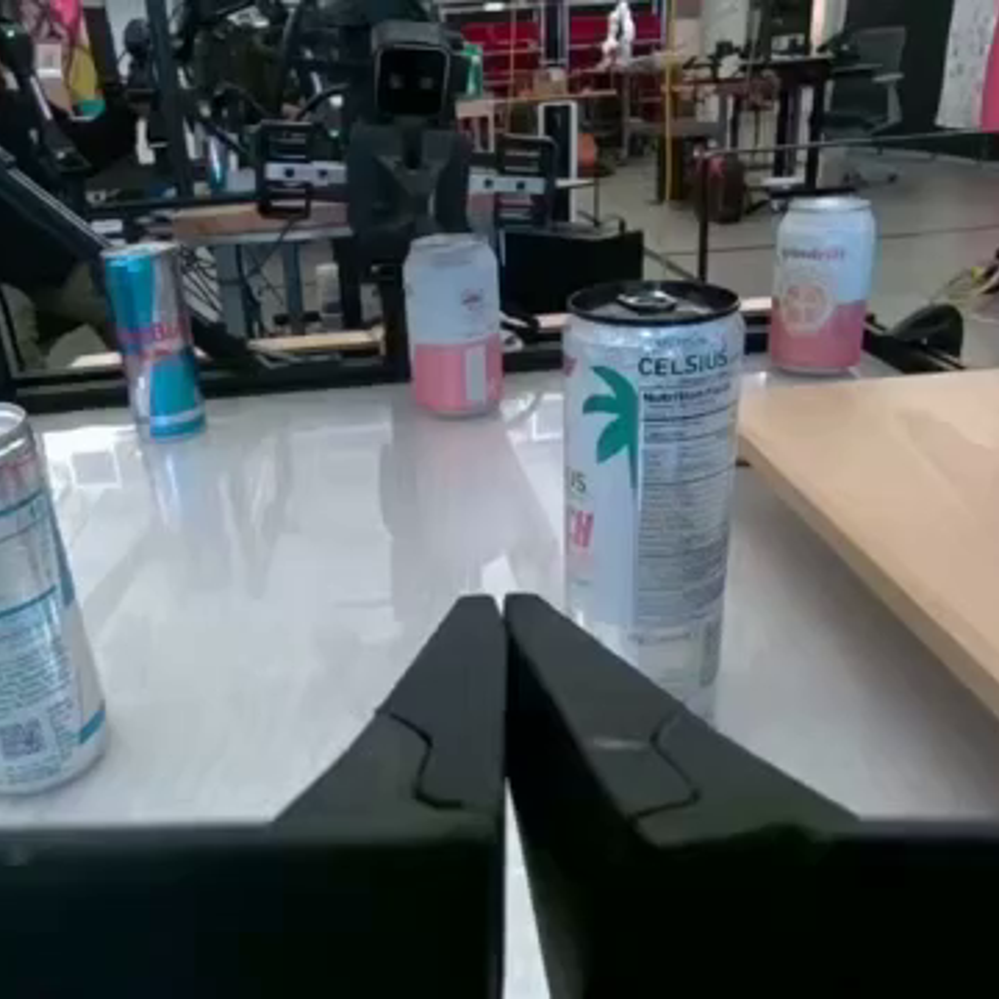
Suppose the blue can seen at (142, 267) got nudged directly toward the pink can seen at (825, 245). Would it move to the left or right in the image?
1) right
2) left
1
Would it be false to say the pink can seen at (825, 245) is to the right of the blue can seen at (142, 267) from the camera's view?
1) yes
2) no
2
